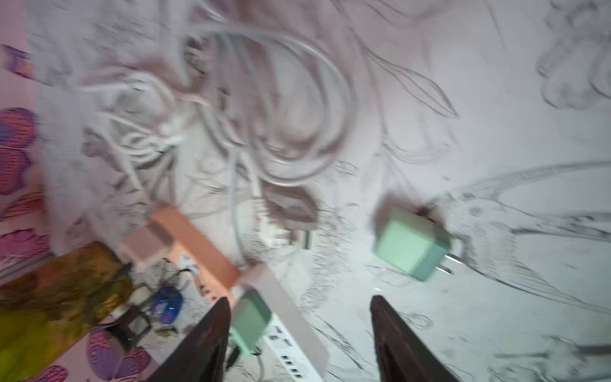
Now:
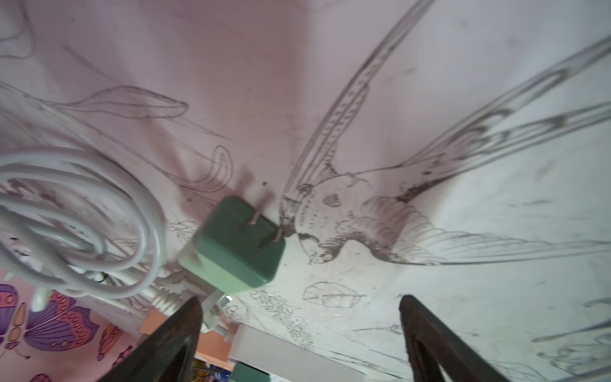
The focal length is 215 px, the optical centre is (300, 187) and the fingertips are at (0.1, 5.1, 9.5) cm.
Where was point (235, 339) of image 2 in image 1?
[255, 271]
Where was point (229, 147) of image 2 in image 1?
[451, 149]
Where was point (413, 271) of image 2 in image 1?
[473, 277]
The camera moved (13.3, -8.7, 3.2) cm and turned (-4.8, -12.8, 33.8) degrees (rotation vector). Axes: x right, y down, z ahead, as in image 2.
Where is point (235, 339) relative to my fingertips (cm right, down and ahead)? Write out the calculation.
In image 1: (255, 271)
Lens distortion: small
With the camera's turn undone = (255, 271) rotated by (4.8, 12.8, -33.8) degrees = (349, 249)
Parallax in x = 349 − 235 = 114 px
Pixels from centre = 349 − 300 = 49 px
Depth = (focal length × move right − pixels from centre × move ahead) ÷ parallax = (215 × 13.3 − 49 × 3.2) ÷ 114 = (2859.5 − 156.8) ÷ 114 = 2702.7 ÷ 114 = 23.7 cm
Right of the camera ≈ -7.1 cm
Down from the camera ≈ 15.7 cm
Offset = (right, down, depth) − fingertips = (-7.1, 15.7, 23.7) − (0.1, 5.1, 9.5) = (-7.2, 10.6, 14.2) cm
Between the fingers? no
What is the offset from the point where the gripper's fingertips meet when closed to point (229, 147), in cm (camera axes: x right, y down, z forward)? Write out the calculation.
In image 1: (451, 149)
Lens distortion: small
With the camera's turn undone = (451, 149) rotated by (4.8, 12.8, -33.8) degrees = (474, 9)
Parallax in x = 474 − 229 = 245 px
Pixels from centre = 474 − 300 = 174 px
Depth = (focal length × move right − pixels from centre × move ahead) ÷ parallax = (215 × 13.3 − 174 × 3.2) ÷ 245 = (2859.5 − 556.8) ÷ 245 = 2302.7 ÷ 245 = 9.4 cm
Right of the camera = (x − centre x) × depth ÷ focal length = (229 − 300) × 9.4 ÷ 215 = -3.1 cm
Down from the camera = (y − centre y) × depth ÷ focal length = (147 − 187) × 9.4 ÷ 215 = -1.7 cm
Offset = (right, down, depth) − fingertips = (-3.1, -1.7, 9.4) − (0.1, 5.1, 9.5) = (-3.2, -6.8, -0.1) cm
Between the fingers? no
